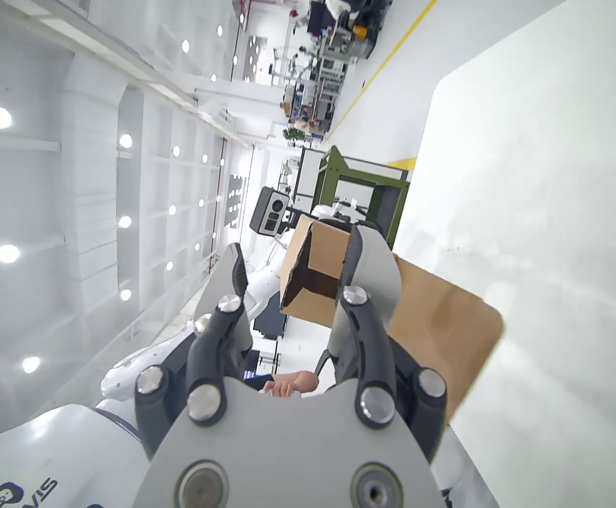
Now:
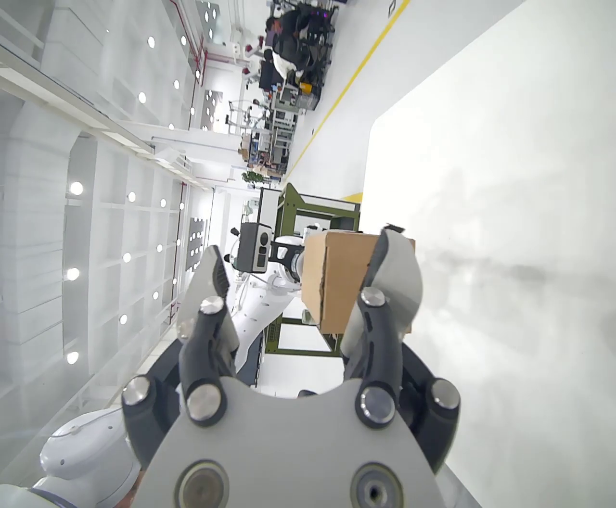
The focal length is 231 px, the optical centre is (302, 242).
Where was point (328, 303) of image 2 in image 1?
moved
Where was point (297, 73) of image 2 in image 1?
[351, 15]
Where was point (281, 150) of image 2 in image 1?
[326, 105]
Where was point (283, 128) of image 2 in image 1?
[330, 80]
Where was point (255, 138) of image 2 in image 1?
[299, 91]
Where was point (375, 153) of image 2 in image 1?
[439, 118]
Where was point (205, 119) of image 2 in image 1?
[247, 69]
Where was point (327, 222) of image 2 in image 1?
[370, 190]
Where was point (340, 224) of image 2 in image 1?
[383, 193]
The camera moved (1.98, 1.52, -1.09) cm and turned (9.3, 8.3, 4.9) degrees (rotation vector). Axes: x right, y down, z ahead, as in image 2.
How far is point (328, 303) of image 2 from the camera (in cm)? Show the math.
Match in image 1: it moved, so can't triangulate
Estimated depth ~ 20.6 cm
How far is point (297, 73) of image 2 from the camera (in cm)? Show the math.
Match in image 1: (351, 15)
Lens distortion: too large to triangulate
Estimated depth ~ 305.4 cm
